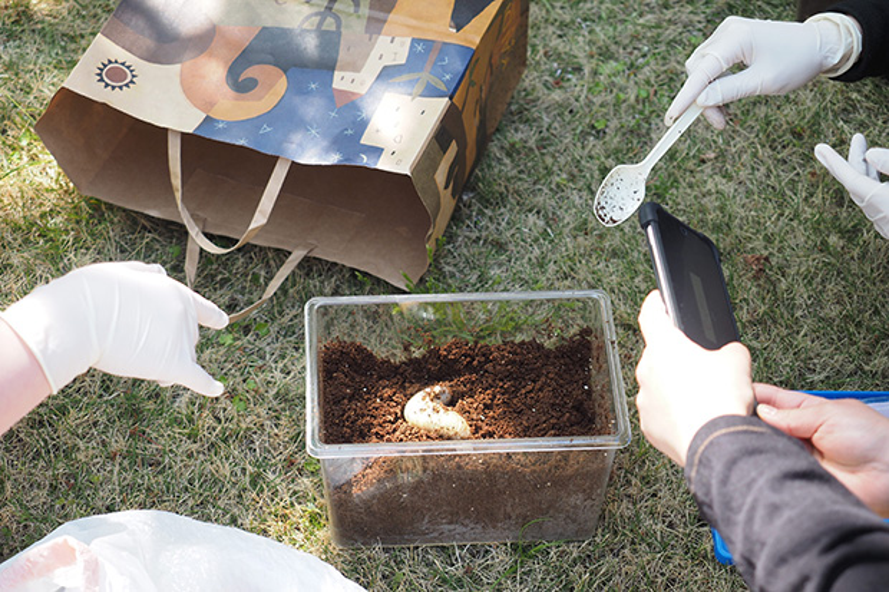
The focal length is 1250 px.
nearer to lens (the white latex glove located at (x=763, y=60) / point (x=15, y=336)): point (x=15, y=336)
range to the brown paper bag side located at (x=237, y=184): 133.3 cm
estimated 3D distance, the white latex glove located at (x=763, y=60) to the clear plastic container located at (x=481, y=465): 46.5 cm
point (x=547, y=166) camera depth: 139.9 cm
